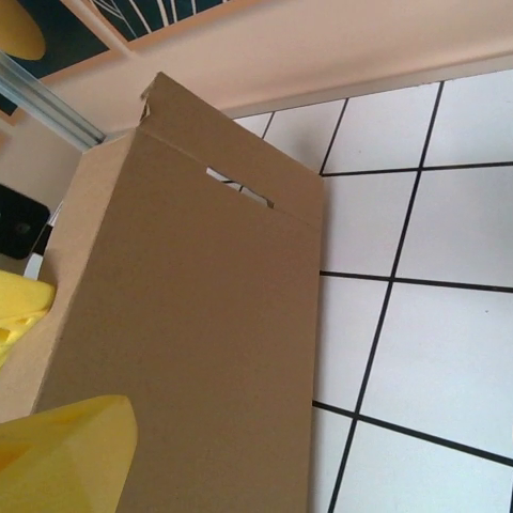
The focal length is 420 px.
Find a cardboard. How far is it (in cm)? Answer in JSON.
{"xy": [183, 312], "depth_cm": 23.7}
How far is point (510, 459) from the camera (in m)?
0.23
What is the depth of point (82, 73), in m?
0.61
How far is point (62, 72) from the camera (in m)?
0.63
